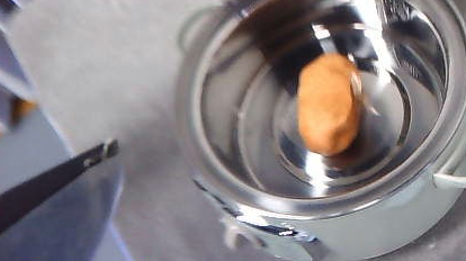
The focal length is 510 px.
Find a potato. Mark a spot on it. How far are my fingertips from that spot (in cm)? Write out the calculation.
Where the fingertips would meet: pixel (305, 177), depth: about 12.3 cm
Potato: pixel (329, 104), depth: about 41.1 cm
Forward = object depth - fingertip depth = 41.1 - 12.3 = 28.8 cm
Right of the fingertips: about 2.1 cm
Down from the fingertips: about 1.0 cm
Straight-line distance = sqrt(forward^2 + right^2 + down^2) = sqrt(28.8^2 + 2.1^2 + 1.0^2) = 28.9 cm
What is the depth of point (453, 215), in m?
0.437
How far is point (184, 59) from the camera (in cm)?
43.7
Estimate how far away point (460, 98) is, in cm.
35.0
